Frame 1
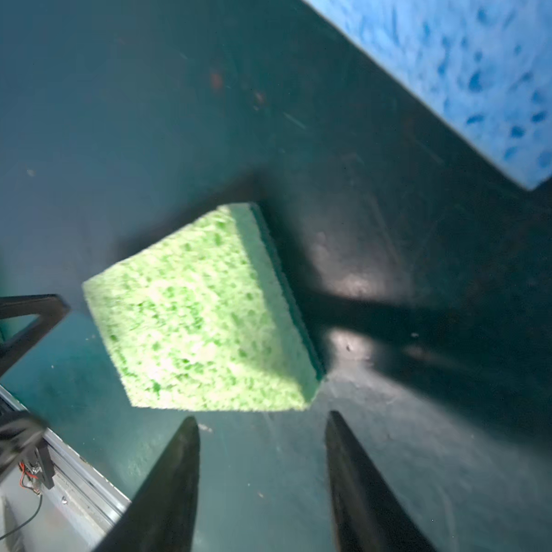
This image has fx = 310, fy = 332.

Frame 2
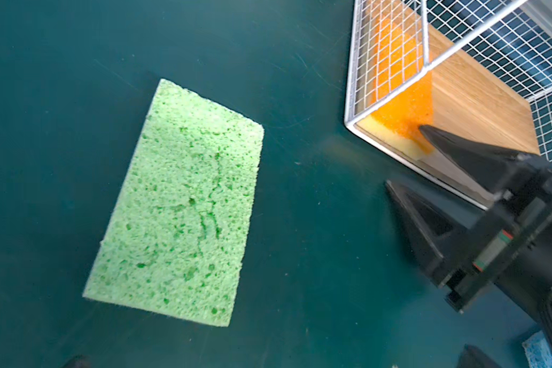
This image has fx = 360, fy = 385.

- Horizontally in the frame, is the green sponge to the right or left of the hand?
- Left.
